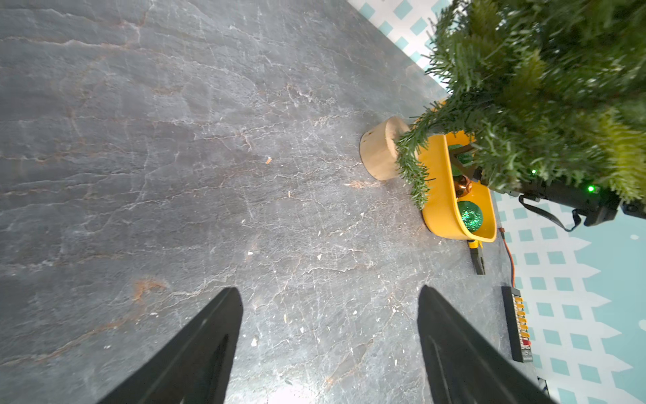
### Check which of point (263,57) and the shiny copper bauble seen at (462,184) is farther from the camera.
shiny copper bauble seen at (462,184)

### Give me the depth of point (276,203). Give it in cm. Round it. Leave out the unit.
24

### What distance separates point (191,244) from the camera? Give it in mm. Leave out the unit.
181

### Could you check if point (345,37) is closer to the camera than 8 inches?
no

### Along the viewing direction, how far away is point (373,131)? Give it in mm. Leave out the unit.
335

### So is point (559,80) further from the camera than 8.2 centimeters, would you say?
yes

